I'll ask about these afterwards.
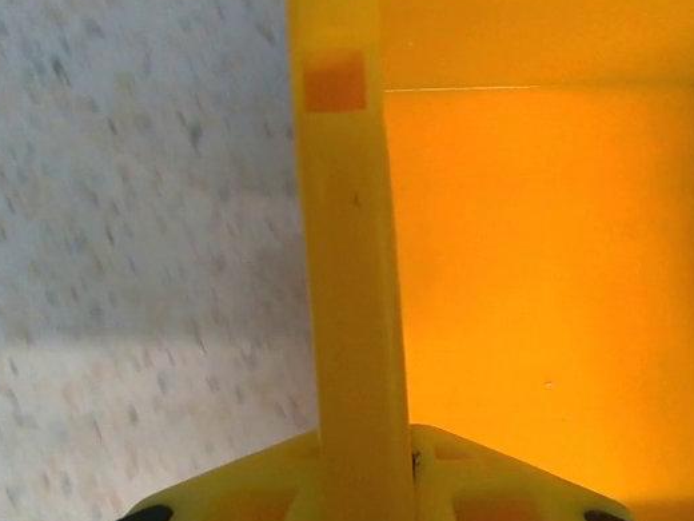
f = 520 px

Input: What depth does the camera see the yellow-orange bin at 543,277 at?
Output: 137 millimetres.
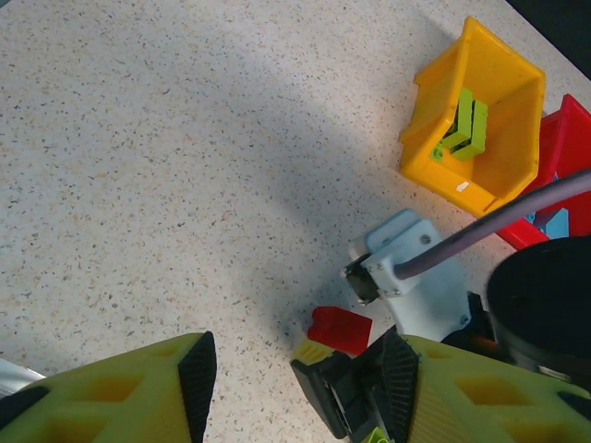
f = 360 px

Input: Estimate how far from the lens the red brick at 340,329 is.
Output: 290 millimetres.
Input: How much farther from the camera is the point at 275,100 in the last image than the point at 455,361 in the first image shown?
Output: 216 millimetres.
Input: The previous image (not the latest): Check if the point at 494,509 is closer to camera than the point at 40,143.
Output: Yes.
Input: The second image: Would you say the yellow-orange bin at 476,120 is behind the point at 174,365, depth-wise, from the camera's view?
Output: Yes.
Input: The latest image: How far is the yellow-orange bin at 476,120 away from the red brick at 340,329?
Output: 291 millimetres.
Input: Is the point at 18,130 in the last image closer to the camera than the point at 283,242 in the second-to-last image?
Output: No.
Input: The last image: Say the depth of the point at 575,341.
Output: 101 millimetres.
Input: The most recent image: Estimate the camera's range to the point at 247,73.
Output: 348 millimetres.
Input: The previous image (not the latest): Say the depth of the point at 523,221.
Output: 136 millimetres.
